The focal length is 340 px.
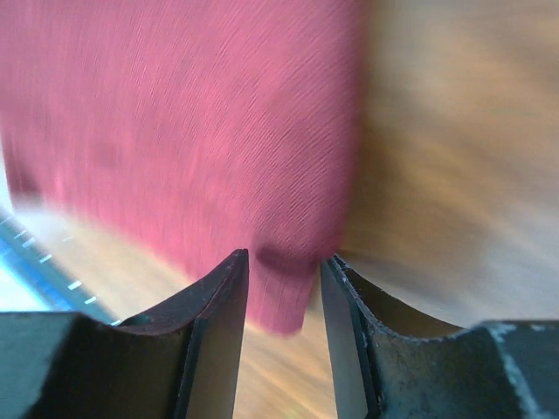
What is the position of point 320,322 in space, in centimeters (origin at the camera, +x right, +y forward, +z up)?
(1.8, 17.7, -5.5)

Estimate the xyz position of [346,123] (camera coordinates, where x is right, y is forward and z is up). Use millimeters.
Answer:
(20, 113, 30)

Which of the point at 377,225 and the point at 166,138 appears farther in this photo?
the point at 166,138

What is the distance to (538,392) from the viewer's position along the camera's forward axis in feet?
0.097

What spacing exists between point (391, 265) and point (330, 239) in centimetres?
2.6

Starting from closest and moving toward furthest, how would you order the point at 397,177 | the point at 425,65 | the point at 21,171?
1. the point at 425,65
2. the point at 397,177
3. the point at 21,171

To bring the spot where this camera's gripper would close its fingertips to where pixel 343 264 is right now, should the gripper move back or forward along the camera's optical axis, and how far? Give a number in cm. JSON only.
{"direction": "back", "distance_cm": 2.8}

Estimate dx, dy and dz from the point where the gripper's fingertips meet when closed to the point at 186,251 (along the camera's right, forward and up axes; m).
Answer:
(-0.056, 0.048, -0.003)

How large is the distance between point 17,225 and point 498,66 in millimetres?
422

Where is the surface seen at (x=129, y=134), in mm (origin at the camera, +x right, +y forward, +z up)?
(-80, 174, 41)

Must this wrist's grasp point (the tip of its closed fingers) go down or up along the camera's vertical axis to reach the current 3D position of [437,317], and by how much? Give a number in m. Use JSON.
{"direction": "down", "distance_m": 0.024}

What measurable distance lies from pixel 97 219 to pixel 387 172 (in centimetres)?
21.0

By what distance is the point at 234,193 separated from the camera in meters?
0.152

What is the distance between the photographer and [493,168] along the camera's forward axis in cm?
10.1

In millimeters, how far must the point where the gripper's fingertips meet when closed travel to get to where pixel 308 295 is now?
25

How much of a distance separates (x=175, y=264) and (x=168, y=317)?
5.67 inches

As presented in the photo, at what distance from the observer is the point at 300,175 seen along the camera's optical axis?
128mm

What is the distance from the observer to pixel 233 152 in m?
0.141

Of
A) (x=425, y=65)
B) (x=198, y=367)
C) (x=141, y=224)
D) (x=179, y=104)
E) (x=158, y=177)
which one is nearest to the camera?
(x=198, y=367)

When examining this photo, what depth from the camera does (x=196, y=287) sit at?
0.099 m

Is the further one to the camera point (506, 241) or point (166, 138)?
point (166, 138)

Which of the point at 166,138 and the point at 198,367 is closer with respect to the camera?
the point at 198,367

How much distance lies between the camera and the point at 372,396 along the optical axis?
66mm

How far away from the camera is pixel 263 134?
0.418 feet

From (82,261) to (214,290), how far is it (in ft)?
0.870

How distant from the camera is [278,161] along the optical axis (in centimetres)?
13.0

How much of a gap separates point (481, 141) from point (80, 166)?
0.219 meters
